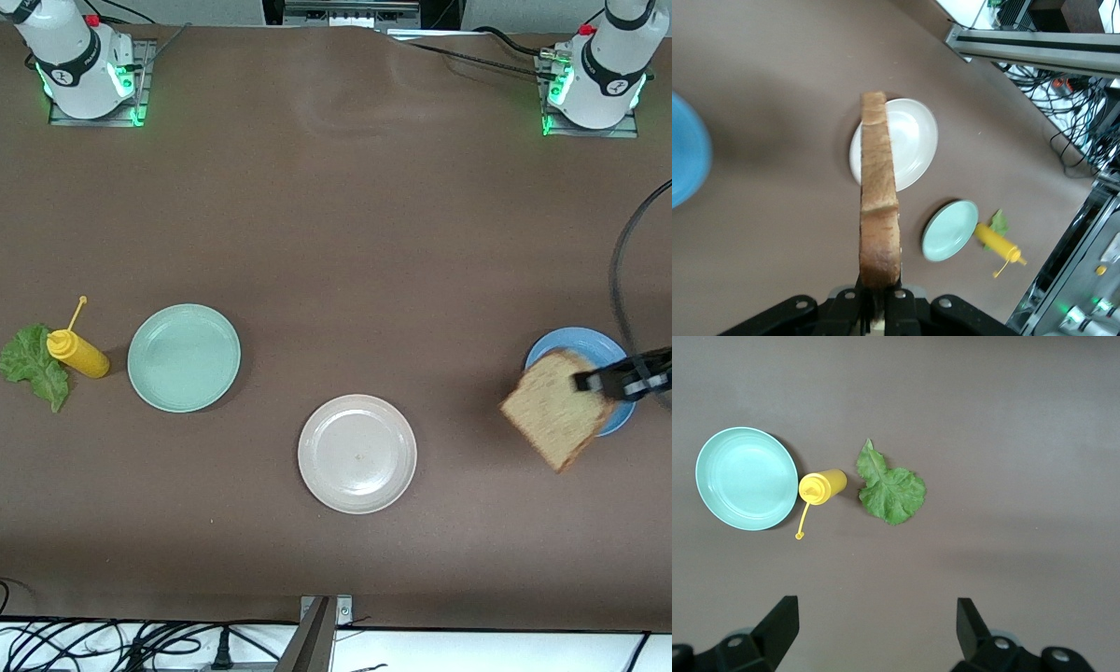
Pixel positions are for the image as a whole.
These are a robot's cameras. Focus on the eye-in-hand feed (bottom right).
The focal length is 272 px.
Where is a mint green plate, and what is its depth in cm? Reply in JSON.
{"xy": [745, 477], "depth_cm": 53.4}
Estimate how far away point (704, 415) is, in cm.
51.8
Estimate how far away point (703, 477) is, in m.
0.52
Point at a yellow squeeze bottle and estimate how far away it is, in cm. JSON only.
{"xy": [823, 486], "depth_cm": 39.1}
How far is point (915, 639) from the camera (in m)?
0.60
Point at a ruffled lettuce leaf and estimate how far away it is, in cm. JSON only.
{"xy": [891, 488], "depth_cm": 52.9}
